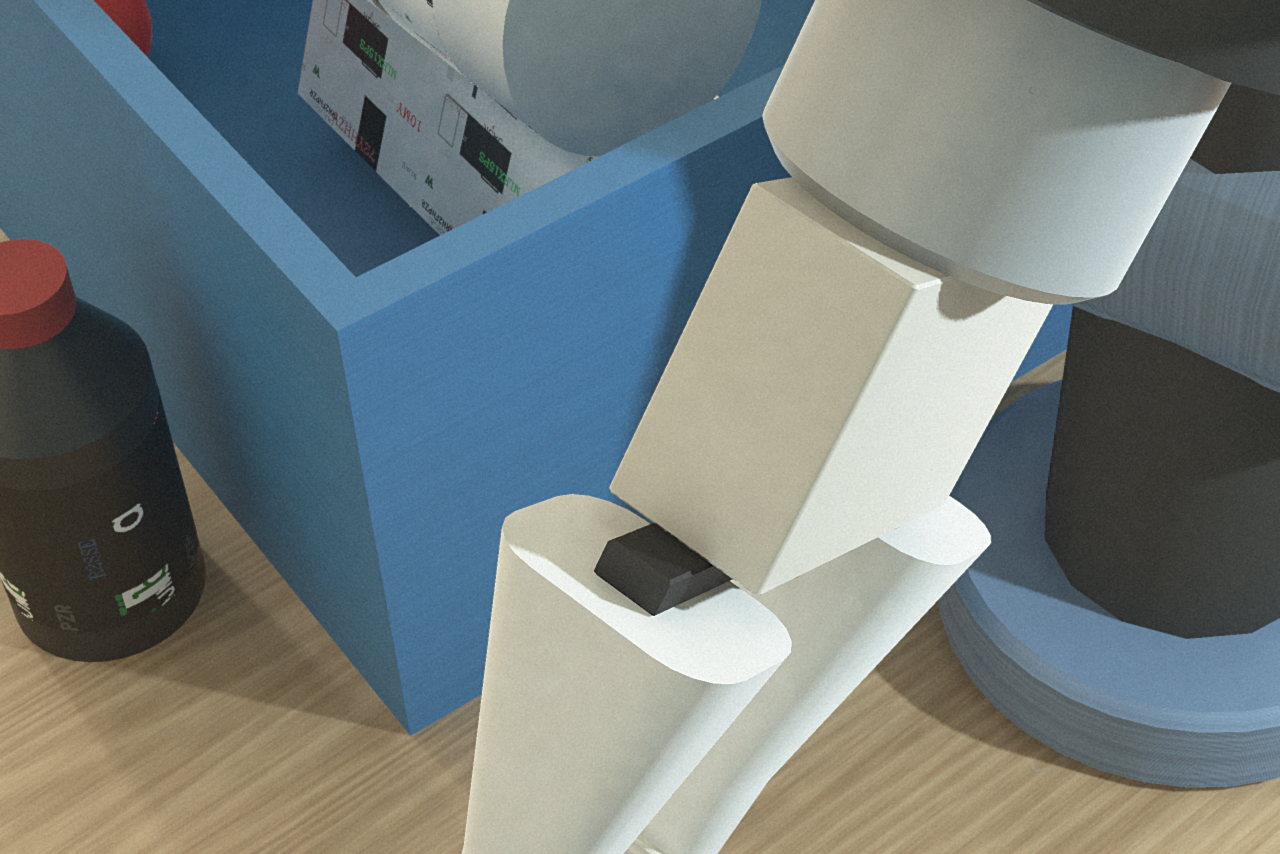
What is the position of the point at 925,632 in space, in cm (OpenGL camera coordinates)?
(8.7, -6.3, -71.4)

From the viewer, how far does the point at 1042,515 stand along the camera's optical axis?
69.8 cm

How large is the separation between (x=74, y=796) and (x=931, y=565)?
1.287ft

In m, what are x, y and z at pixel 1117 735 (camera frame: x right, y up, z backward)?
(0.135, -0.087, -0.659)

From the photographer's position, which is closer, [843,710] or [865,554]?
[865,554]

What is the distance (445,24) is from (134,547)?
17.8 cm

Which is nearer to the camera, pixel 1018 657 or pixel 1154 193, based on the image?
pixel 1154 193

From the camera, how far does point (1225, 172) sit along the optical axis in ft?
1.764

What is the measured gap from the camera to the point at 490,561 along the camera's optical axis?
0.665 metres

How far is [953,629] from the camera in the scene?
698 millimetres

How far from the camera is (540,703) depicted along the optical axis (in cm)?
31.9

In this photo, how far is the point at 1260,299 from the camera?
54.5 cm

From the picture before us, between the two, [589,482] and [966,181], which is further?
[589,482]

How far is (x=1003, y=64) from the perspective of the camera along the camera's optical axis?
11.46 inches

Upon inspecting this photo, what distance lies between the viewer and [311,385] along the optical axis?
610 millimetres

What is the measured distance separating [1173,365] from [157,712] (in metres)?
0.318

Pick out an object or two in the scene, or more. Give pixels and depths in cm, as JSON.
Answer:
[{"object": "bottle", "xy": [86, 473], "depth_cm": 65.8}]

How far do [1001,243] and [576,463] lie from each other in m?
0.369
